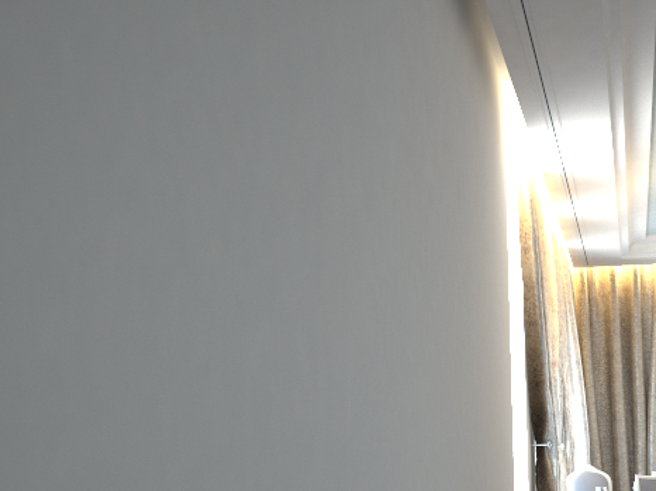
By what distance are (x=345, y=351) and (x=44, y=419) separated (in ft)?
7.83

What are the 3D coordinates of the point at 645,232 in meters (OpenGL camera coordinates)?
(4.22, 0.16, -16.68)

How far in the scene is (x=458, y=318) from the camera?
7451 mm

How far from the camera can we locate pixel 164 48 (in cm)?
285

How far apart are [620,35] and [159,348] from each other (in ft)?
21.1

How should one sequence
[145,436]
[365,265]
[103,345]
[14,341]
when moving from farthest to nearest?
[365,265], [145,436], [103,345], [14,341]

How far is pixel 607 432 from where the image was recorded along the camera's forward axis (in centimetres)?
1798

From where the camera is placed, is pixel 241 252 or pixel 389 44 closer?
pixel 241 252

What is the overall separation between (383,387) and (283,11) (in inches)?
71.8

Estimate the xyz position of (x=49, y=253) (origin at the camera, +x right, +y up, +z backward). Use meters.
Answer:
(-0.50, -0.02, -2.22)

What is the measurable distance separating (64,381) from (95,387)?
134mm

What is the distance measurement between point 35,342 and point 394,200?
3.55 metres

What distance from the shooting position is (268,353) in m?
3.52

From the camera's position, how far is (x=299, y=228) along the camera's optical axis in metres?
3.93

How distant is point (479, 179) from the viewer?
29.0ft

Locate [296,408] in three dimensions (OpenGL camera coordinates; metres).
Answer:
(-0.10, -0.50, -3.78)

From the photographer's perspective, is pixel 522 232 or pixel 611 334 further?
pixel 611 334

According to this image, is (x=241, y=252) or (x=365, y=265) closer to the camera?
(x=241, y=252)

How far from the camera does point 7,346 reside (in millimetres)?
2049

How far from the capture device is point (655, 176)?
535 inches

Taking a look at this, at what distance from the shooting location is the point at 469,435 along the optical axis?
7712 mm

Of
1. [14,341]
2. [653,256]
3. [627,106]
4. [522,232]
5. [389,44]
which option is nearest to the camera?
[14,341]

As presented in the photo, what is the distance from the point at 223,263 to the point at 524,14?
5181 millimetres
